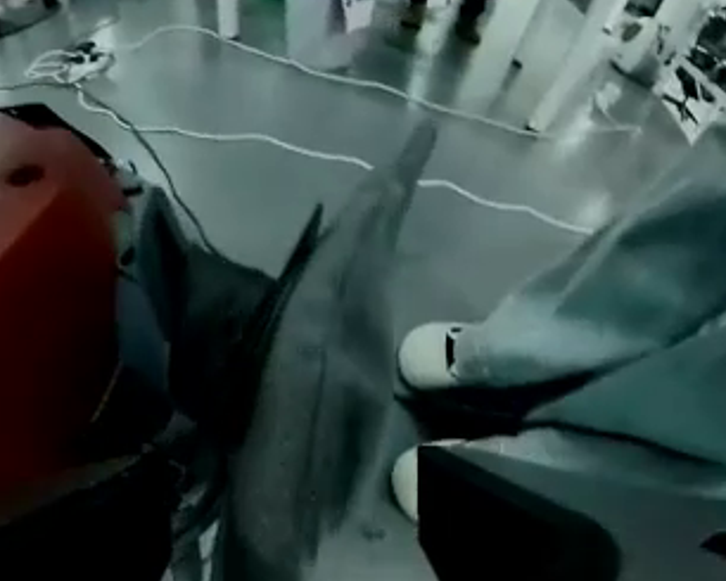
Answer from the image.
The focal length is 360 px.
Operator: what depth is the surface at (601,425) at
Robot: 13.6 inches
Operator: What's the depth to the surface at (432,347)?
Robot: 22.2 inches
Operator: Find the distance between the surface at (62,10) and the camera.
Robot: 47.0 inches
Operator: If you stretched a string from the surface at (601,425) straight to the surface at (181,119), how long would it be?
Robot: 41.7 inches
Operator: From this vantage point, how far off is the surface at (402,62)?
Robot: 49.3 inches
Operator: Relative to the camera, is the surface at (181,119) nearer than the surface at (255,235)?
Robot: no
